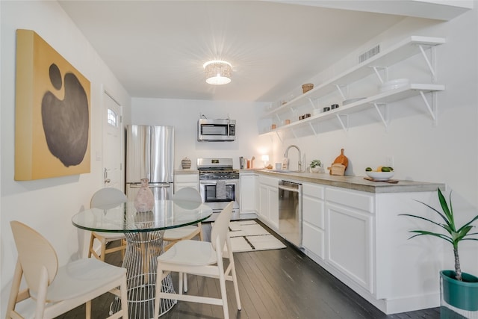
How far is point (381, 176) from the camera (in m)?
2.125
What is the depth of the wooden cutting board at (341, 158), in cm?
305.9
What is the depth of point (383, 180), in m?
2.139
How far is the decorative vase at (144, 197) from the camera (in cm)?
203.5
